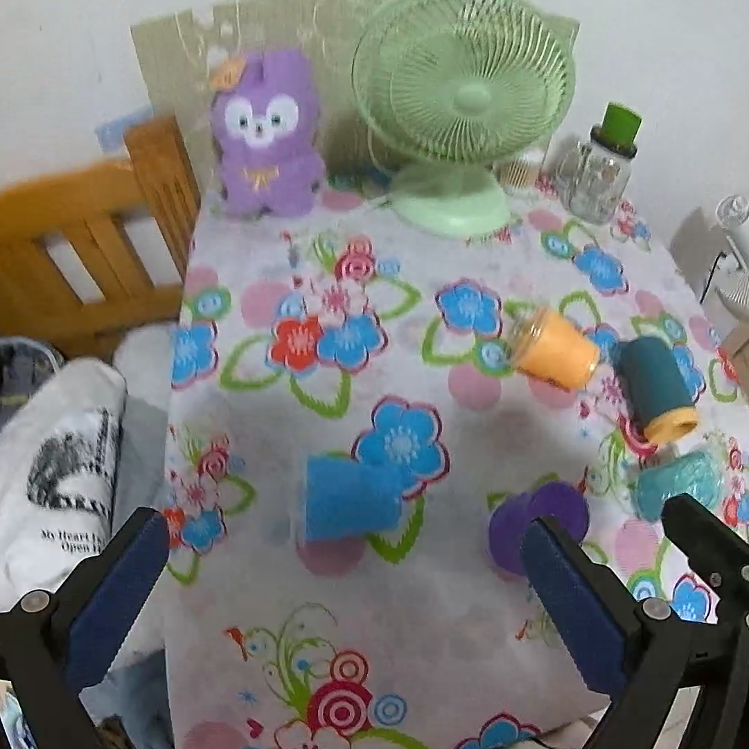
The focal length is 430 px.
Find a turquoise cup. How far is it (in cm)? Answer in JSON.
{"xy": [678, 486], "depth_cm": 28.5}
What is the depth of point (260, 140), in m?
0.440
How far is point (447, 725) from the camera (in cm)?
25.4
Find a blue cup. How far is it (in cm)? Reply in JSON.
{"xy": [349, 506], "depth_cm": 29.4}
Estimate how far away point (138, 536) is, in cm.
9.2
